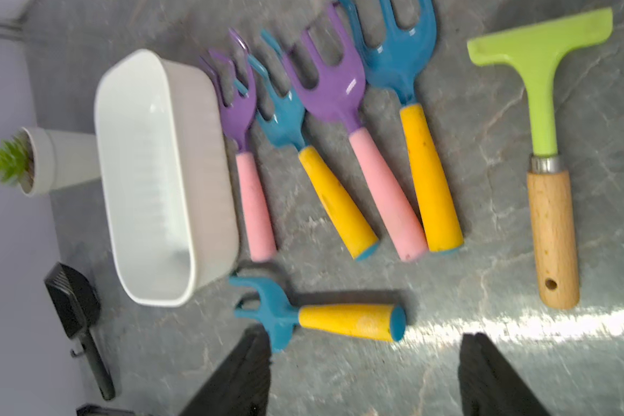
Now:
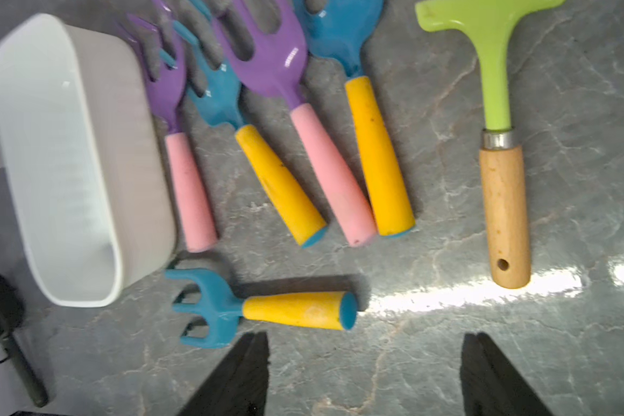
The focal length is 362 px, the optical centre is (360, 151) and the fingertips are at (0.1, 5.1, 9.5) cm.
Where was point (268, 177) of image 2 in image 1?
[326, 194]
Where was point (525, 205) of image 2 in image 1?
[572, 227]
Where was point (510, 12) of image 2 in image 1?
[555, 48]
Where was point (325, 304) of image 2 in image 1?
[375, 315]
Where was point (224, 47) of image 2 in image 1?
[291, 77]
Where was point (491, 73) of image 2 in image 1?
[538, 103]
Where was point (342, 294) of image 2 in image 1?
[392, 307]
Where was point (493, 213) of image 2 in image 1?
[541, 234]
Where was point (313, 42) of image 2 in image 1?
[371, 73]
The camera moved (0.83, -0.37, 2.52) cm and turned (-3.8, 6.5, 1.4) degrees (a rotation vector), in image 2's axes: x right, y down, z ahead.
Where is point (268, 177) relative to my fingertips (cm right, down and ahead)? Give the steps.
In image 1: (326, 194)
Lens distortion: small
Corrected for the turn = (326, 194) rotated by (3.8, -6.5, -1.4) degrees = (285, 172)
Disparity in x = 285 - 268 = 17 px
Pixels from centre = 285 - 360 = -75 px
Depth = (focal length · move right - pixels from centre · move ahead) / disparity = (362 · 0.83 - (-75) · 2.52) / 17 = (300.46 - (-189)) / 17 = 489.46 / 17 = 28.8 cm
Right of the camera ≈ -7.4 cm
Down from the camera ≈ 1.9 cm
Offset = (right, down, depth) - fingertips = (-7.4, 1.9, 28.8) - (0.1, 5.1, 9.5) = (-7.5, -3.2, 19.3) cm
Between the fingers? no
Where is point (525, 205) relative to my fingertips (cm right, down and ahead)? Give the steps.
In image 1: (572, 227)
Lens distortion: small, but non-square pixels can throw off triangulation
Estimated depth ≈ 20.3 cm
Right of the camera ≈ 9.2 cm
Down from the camera ≈ 2.8 cm
Offset = (right, down, depth) - fingertips = (9.2, 2.8, 20.3) - (0.1, 5.1, 9.5) = (9.1, -2.3, 10.8) cm
Between the fingers? no
